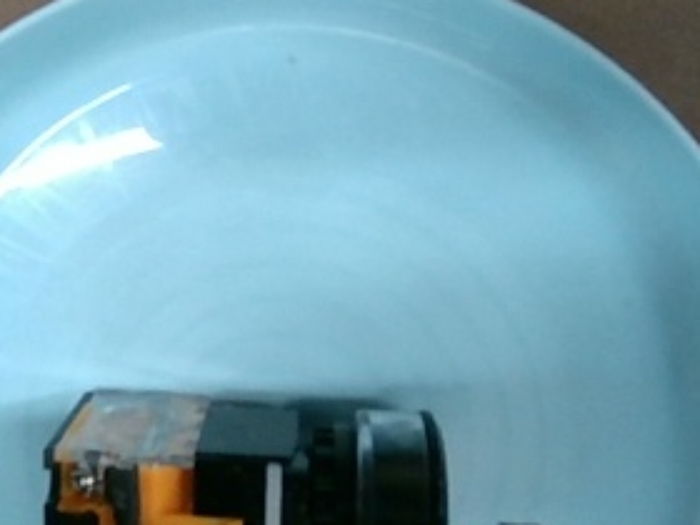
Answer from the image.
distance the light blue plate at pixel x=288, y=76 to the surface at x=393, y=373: 0.059 metres
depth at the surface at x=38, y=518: 0.188 metres
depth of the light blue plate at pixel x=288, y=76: 0.172 metres
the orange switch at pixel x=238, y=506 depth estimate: 0.158 metres
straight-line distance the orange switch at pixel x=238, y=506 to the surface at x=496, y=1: 0.094 metres
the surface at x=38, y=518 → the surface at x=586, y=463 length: 0.106 metres
